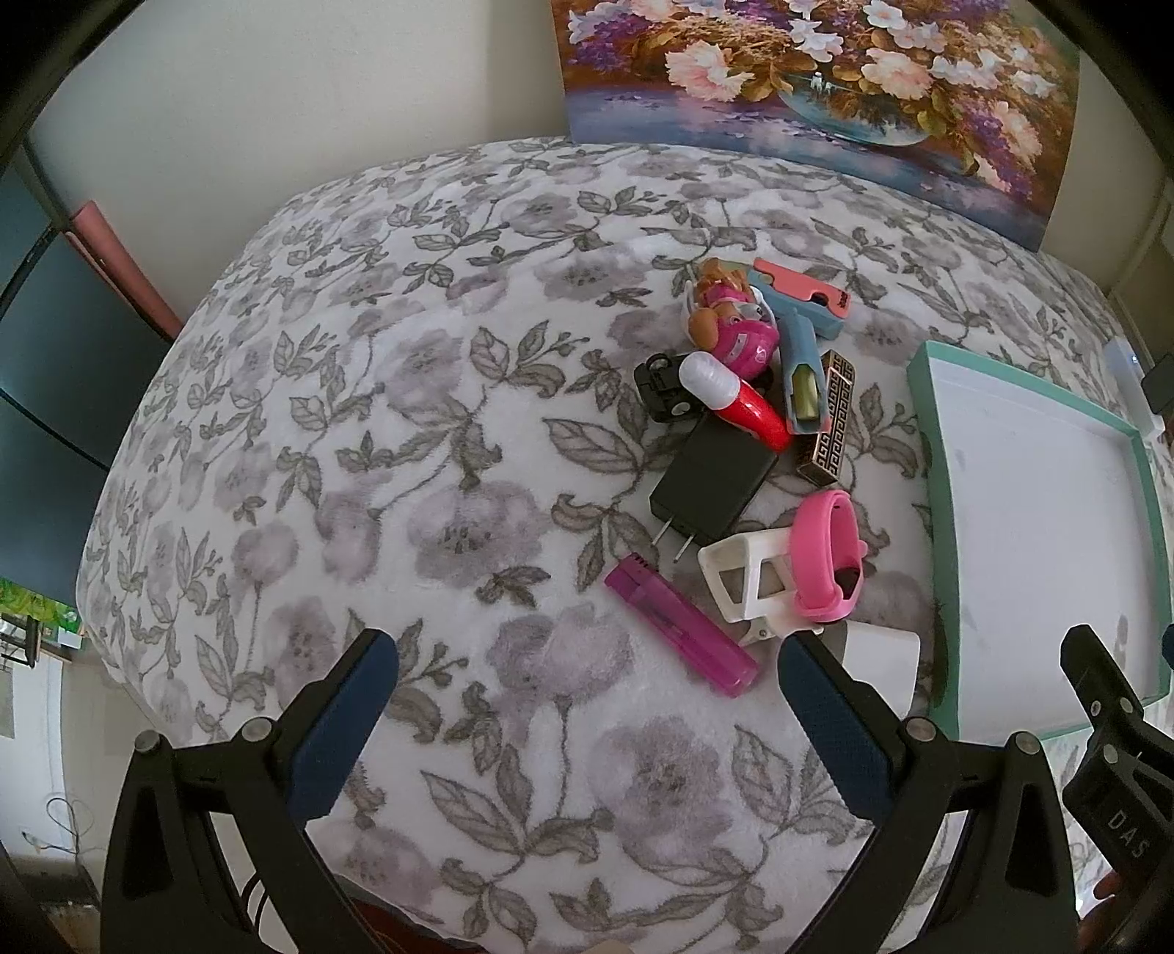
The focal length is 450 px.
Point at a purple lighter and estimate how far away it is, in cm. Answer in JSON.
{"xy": [642, 588], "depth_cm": 19.5}
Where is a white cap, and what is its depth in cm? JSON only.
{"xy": [703, 376], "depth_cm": 17.8}
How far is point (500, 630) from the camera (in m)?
0.21
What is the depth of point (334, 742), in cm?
7.1
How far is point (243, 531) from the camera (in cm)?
25.0
